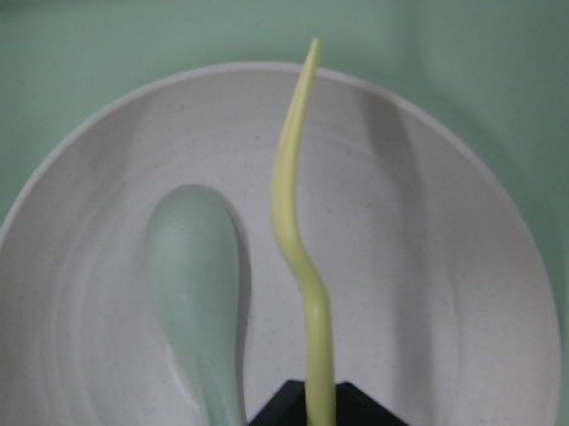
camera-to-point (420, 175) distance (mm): 205
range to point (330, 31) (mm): 220
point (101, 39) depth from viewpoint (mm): 229
